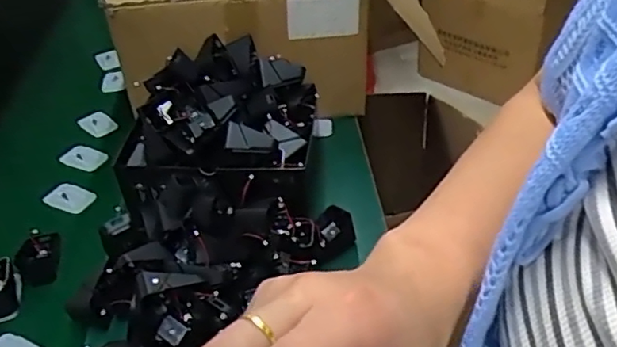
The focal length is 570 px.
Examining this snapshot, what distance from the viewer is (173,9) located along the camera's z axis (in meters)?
0.768

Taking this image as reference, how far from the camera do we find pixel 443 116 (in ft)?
4.341

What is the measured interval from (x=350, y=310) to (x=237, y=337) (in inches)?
1.50

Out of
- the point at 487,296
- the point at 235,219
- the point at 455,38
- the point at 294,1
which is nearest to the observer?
the point at 487,296

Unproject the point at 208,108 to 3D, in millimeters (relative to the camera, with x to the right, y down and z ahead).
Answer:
(-121, -79, 685)

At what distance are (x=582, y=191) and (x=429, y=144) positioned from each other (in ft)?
3.756

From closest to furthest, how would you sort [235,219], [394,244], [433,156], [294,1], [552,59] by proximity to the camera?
[394,244] → [552,59] → [235,219] → [294,1] → [433,156]

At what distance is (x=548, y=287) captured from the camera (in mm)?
219

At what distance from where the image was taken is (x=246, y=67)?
786 mm

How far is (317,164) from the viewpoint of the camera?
2.815 feet

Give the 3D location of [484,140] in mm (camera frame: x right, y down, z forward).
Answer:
(106, -20, 343)

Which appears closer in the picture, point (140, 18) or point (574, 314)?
point (574, 314)

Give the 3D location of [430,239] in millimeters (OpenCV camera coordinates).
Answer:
(57, 31, 264)

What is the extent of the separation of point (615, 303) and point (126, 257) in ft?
1.651

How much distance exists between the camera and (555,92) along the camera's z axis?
0.313m

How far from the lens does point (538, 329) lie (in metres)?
0.216

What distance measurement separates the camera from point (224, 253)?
1.988ft

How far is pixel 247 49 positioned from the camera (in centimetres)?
78.4

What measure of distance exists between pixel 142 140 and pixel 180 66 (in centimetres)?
11.6

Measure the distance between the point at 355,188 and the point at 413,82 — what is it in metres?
1.975

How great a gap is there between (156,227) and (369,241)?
30.2 cm

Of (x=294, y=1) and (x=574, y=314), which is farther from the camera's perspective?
(x=294, y=1)

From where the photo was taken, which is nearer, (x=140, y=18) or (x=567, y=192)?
(x=567, y=192)
